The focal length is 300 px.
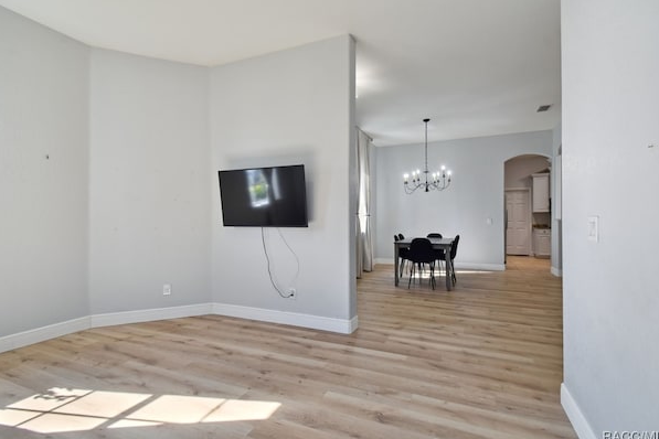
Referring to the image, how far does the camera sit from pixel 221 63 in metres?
3.82

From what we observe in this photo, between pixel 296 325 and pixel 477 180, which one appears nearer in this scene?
pixel 296 325

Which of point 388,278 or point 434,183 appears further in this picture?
point 434,183

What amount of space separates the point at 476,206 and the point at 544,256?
12.7 ft

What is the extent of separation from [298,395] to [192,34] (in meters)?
3.67

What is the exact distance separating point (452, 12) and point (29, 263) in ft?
15.8

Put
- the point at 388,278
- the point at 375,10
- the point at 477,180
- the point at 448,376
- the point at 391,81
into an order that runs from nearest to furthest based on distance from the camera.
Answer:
the point at 448,376, the point at 375,10, the point at 391,81, the point at 388,278, the point at 477,180

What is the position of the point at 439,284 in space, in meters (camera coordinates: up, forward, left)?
(-1.24, 5.72, -2.12)

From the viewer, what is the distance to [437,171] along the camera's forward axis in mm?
7833

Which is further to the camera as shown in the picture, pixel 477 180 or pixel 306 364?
pixel 477 180

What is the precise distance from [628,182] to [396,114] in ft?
16.0

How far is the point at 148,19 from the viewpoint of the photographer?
298 cm

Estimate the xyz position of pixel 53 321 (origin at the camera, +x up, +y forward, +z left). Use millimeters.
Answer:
(-1079, 3181, 2921)

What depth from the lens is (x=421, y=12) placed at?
282 centimetres

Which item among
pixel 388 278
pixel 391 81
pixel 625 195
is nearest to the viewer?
pixel 625 195

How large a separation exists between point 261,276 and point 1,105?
2989 millimetres

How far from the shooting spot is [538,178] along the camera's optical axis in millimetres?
9118

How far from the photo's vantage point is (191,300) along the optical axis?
12.6ft

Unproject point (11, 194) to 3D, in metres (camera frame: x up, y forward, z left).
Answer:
(0.24, 2.88, 3.06)

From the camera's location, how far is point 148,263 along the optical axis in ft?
12.0

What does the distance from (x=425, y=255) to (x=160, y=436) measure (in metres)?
4.44

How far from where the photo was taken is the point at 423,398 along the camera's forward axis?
6.75 ft

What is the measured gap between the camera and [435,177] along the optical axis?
308 inches
